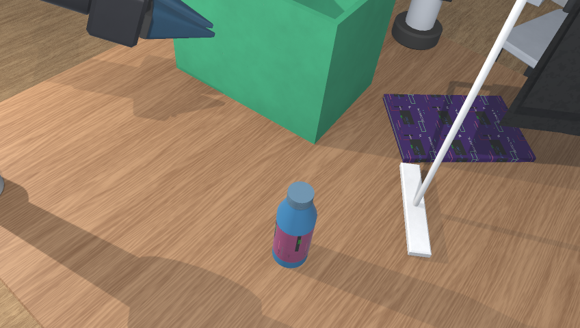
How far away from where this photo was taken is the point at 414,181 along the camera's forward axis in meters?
0.69

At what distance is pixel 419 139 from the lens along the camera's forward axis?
749 mm

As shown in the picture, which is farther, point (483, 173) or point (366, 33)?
point (483, 173)

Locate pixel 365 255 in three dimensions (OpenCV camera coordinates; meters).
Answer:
(0.102, 0.124, 0.608)

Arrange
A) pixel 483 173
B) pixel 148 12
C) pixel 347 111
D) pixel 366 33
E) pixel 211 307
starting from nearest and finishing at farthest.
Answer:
pixel 148 12
pixel 211 307
pixel 366 33
pixel 483 173
pixel 347 111

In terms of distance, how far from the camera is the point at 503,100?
83.5cm

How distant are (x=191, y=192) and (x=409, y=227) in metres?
0.31

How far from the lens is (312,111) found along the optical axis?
687mm

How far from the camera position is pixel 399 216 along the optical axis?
655 millimetres

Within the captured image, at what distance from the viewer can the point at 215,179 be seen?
2.192 feet

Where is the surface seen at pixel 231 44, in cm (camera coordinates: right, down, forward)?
(-9.1, -18.5, 70.2)

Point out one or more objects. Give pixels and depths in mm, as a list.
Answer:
- book (473, 139): 761 mm
- bottle (295, 225): 513 mm

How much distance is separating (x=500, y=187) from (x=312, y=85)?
1.108 feet

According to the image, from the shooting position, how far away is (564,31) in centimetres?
44.0

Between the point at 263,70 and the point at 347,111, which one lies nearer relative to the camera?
the point at 263,70

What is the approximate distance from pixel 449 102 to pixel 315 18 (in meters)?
0.36

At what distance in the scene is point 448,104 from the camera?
813mm

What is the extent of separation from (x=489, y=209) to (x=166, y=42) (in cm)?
64.5
